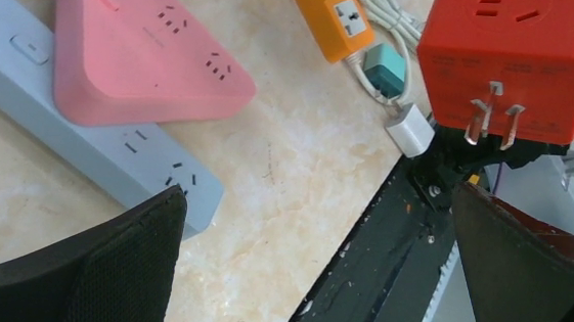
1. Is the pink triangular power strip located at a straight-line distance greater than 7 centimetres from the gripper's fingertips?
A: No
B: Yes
B: Yes
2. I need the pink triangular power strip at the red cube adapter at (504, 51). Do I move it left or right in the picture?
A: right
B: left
A: right
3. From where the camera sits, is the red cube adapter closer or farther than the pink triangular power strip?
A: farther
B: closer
B: closer
